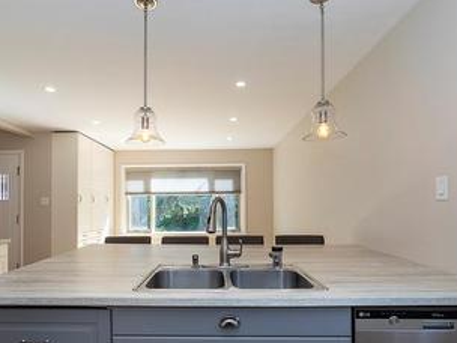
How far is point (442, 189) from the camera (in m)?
1.639
